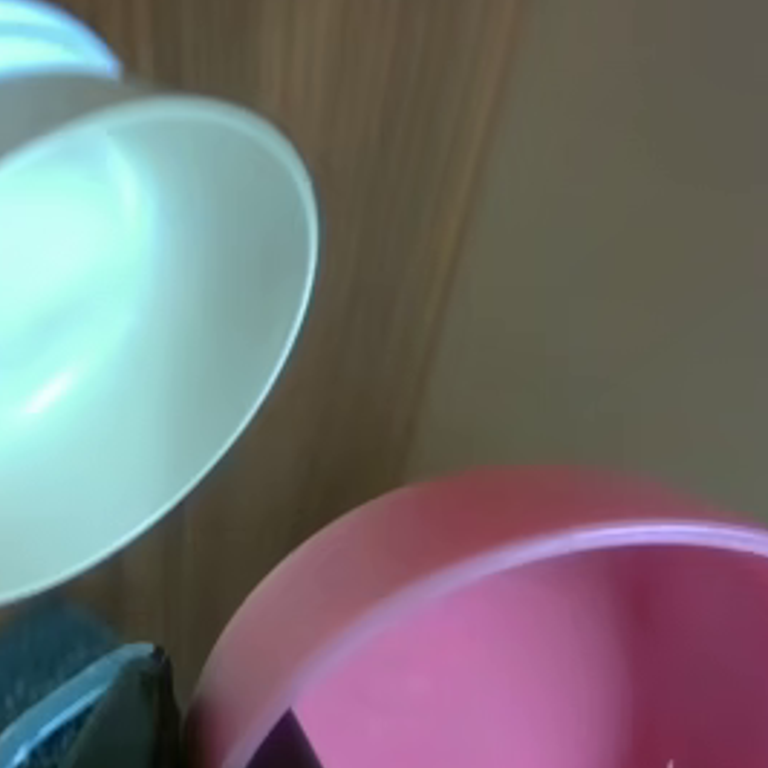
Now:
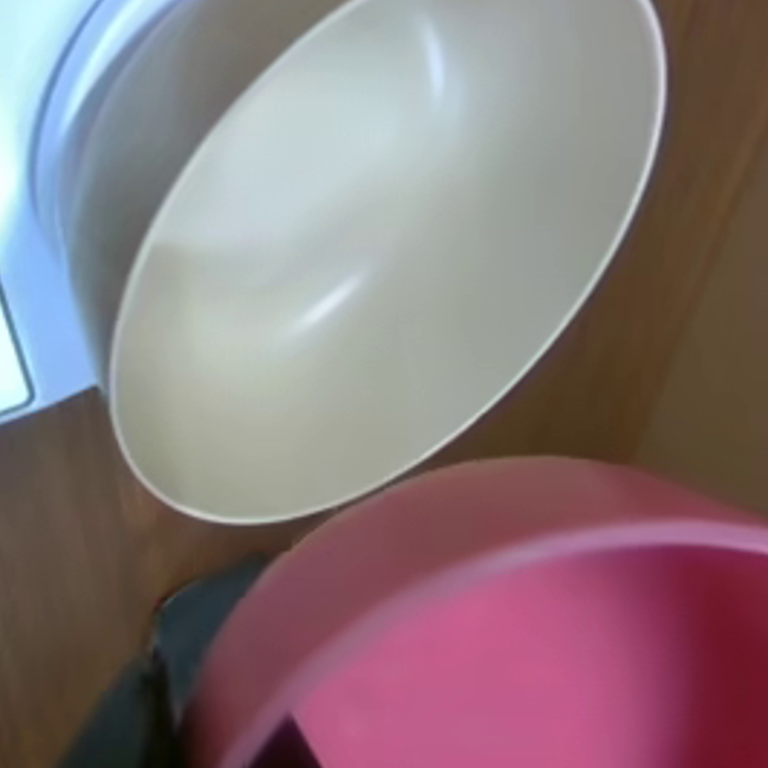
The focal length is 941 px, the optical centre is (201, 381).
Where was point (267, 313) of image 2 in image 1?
[3, 397]
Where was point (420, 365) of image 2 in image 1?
[148, 434]
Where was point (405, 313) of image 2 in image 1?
[133, 387]
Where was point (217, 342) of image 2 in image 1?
out of view
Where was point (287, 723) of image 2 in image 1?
on the gripper
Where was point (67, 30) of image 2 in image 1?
out of view
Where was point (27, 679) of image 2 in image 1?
out of view
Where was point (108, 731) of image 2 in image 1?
on the gripper
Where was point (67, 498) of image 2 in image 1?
out of view
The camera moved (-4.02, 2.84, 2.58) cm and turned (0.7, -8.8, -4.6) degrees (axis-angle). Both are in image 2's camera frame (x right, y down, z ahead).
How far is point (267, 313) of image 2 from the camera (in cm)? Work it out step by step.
In image 1: (3, 397)
Lens distortion: small
Corrected for the turn = (3, 397) rotated by (-0.7, 8.8, 4.6) degrees = (149, 398)
Disparity in x = 149 - 267 = -118 px
Pixels from centre = 149 - 201 = -52 px
Depth = (focal length * move right - pixels from centre * move ahead) / disparity = (941 * (-4.02) - (-52) * 2.58) / (-118) = (-3782.82 - (-134.16)) / (-118) = -3648.66 / (-118) = 30.9 cm
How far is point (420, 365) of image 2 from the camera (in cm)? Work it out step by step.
In image 1: (148, 434)
Lens distortion: small
Corrected for the turn = (148, 434) rotated by (-0.7, 8.8, 4.6) degrees = (288, 447)
Disparity in x = 288 - 420 = -132 px
Pixels from centre = 288 - 201 = 87 px
Depth = (focal length * move right - pixels from centre * move ahead) / disparity = (941 * (-4.02) - 87 * 2.58) / (-132) = (-3782.82 - 224.46) / (-132) = -4007.28 / (-132) = 30.4 cm
